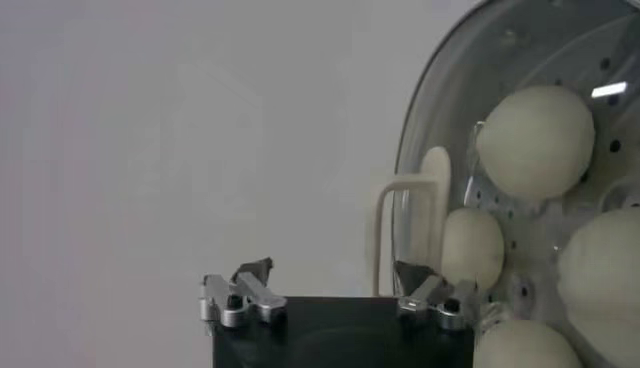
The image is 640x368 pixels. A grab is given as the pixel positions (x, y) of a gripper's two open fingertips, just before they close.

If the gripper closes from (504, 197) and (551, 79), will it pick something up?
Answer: Yes

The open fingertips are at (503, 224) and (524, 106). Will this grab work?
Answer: No

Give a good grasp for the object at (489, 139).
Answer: [[510, 201], [549, 78]]

